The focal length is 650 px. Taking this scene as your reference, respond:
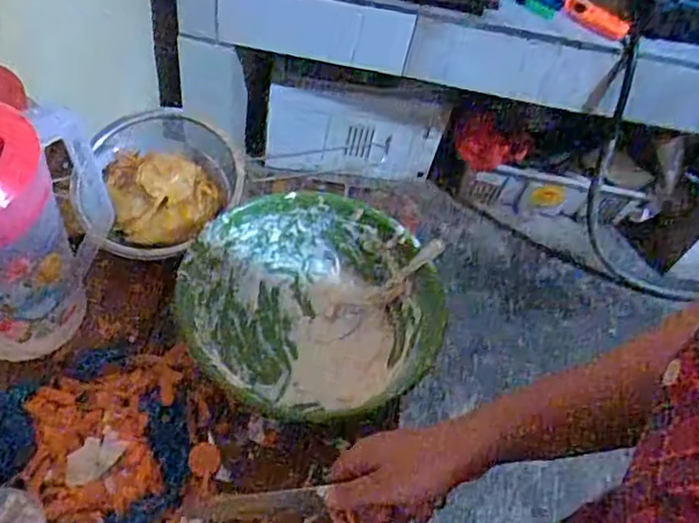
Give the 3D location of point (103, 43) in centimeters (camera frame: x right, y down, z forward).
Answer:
(-57.5, -50.8, 149.5)

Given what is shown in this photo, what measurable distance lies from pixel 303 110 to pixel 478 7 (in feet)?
1.727

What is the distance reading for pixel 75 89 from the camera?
1601 millimetres

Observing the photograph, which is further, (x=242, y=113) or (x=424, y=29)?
(x=242, y=113)

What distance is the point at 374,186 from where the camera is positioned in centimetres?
195.1

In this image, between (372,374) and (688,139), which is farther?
(688,139)

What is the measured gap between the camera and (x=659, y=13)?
1.420 m

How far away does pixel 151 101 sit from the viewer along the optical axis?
1.638 m

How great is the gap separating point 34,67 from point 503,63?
1051 mm

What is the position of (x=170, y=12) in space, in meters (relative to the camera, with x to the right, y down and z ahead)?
(-0.397, -0.549, 1.433)

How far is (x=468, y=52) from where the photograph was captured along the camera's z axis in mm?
1440

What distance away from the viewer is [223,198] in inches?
26.66

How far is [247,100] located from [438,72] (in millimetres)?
507

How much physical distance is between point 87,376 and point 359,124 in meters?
1.320

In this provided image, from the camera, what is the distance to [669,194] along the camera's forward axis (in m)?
1.833

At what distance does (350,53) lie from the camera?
1483 millimetres

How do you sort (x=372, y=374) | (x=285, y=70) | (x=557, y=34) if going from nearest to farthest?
(x=372, y=374)
(x=557, y=34)
(x=285, y=70)

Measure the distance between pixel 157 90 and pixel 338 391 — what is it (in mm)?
1231

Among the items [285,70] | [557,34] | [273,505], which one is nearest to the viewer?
[273,505]

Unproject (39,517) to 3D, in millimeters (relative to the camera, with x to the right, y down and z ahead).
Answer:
(-233, 193, 460)

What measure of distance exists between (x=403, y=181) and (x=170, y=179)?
1320mm

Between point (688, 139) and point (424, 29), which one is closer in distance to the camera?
point (424, 29)

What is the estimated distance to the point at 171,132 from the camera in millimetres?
695
